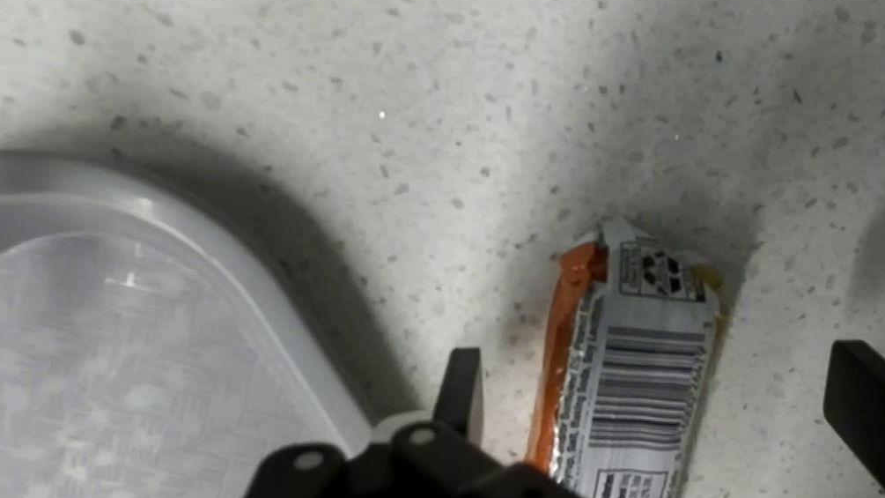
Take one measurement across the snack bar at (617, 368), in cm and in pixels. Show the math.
Actual span ≈ 4.0 cm
Endpoints: (545, 353), (703, 387)
Apparent span = √((703 - 545)² + (387 - 353)²) = 162 px
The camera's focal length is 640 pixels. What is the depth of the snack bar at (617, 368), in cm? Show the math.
Depth = focal length × actual span / apparent span = 640 × 4.0 / 162 = 15.8 cm
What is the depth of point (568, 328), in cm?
15.7
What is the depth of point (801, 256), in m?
0.178
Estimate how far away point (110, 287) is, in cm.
15.9
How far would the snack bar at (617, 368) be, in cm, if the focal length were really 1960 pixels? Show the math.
Depth = focal length × actual span / apparent span = 1960 × 4.0 / 162 = 48.4 cm
